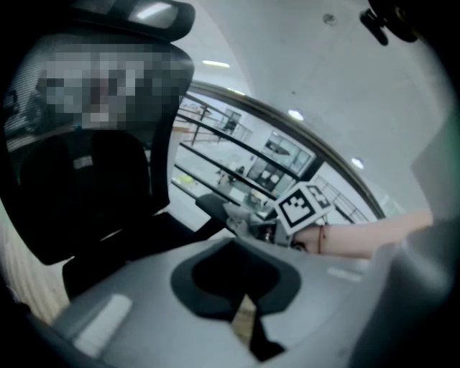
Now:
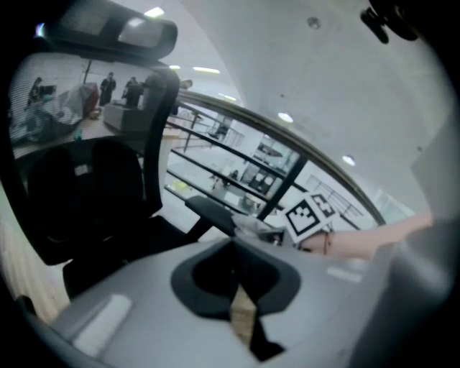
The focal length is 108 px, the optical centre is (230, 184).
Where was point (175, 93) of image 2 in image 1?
[188, 79]
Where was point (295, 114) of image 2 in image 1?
[305, 112]
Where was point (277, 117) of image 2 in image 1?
[286, 114]
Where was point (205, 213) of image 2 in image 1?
[215, 212]
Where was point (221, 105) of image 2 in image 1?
[234, 97]
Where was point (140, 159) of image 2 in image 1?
[147, 151]
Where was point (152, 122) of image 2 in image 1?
[161, 112]
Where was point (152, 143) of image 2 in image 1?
[160, 135]
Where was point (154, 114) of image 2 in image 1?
[165, 103]
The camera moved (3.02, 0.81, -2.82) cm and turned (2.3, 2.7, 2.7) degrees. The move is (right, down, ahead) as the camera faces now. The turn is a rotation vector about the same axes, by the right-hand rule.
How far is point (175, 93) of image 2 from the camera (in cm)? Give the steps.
Same point in image 1: (188, 79)
Lens distortion: too large to triangulate
Estimated depth ≈ 27.0 cm
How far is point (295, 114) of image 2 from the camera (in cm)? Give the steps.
Same point in image 1: (305, 112)
Lens distortion: too large to triangulate
Estimated depth ≈ 351.7 cm
